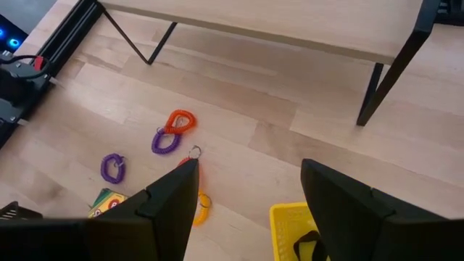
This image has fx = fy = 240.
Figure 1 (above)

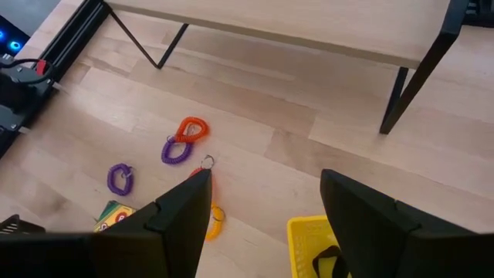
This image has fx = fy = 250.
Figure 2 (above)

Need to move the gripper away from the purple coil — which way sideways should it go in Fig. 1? right
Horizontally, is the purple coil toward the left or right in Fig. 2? left
